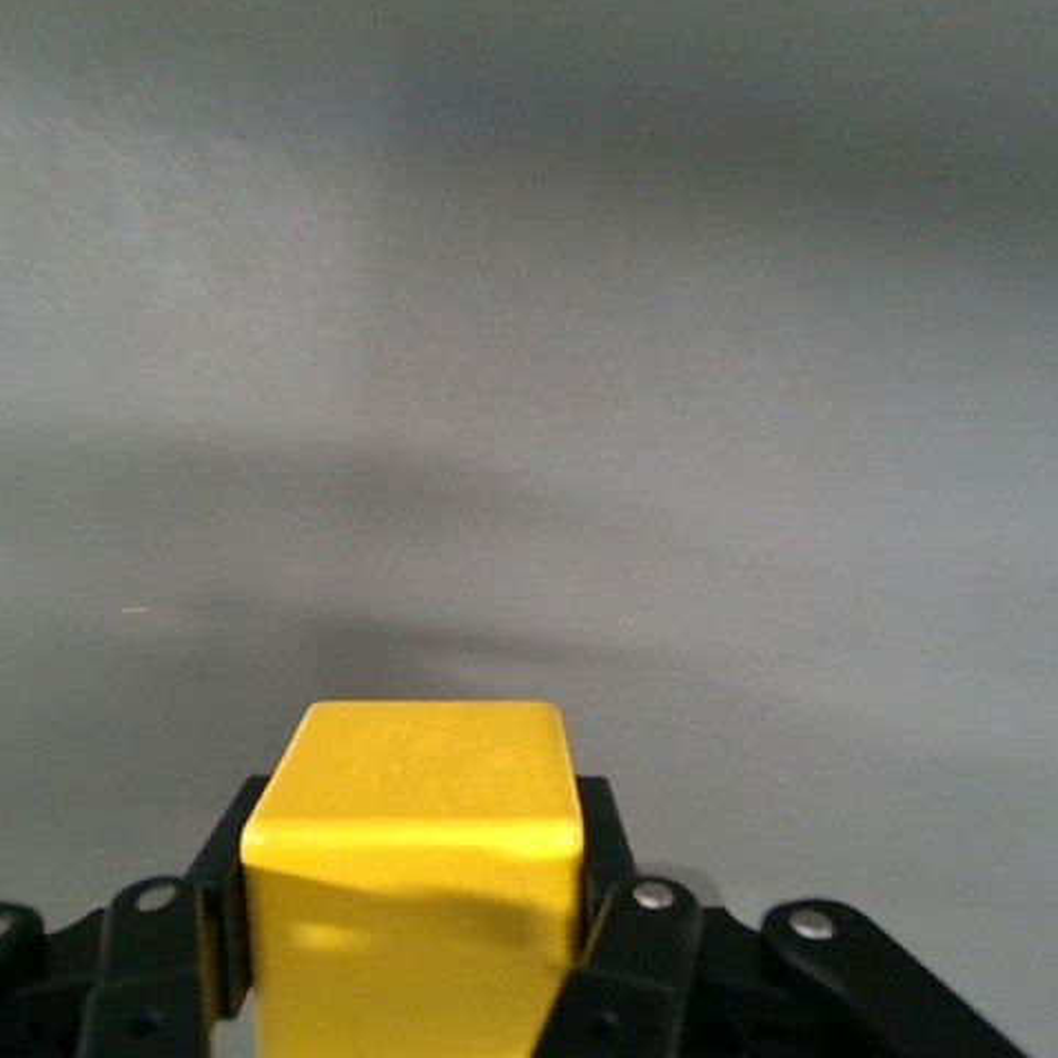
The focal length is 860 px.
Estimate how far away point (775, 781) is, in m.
0.250
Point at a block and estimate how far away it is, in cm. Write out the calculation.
Pixel: (411, 848)
Edges: (245, 879), (582, 879)
Span in the image = 582 - 245 = 337 px
True span: about 4.9 cm
Depth = focal length * true span / span in the image = 860 * 4.9 / 337 = 12.5 cm
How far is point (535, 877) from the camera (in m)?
0.124
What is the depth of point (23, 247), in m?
0.229
